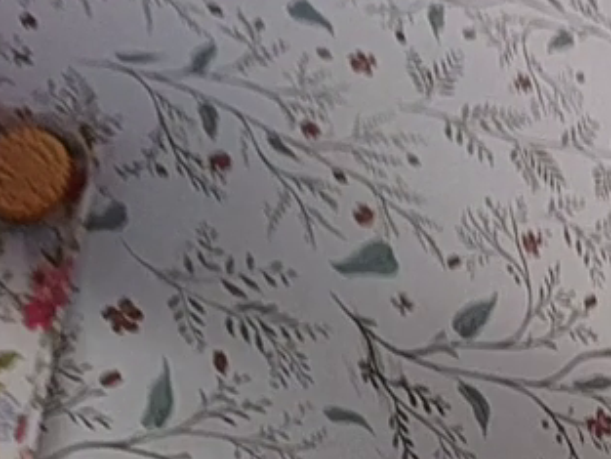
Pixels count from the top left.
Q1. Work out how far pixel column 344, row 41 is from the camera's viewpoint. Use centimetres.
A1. The depth is 38.5 centimetres.

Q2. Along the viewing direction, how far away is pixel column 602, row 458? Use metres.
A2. 0.306 metres or so.

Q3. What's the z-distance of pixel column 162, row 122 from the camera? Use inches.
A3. The camera is 13.3 inches from pixel column 162, row 122.

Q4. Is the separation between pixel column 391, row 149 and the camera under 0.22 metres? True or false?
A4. false

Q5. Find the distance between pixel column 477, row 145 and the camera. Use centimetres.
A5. It's roughly 37.2 centimetres from the lens.

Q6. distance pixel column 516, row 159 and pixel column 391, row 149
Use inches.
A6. They're about 3.1 inches apart.

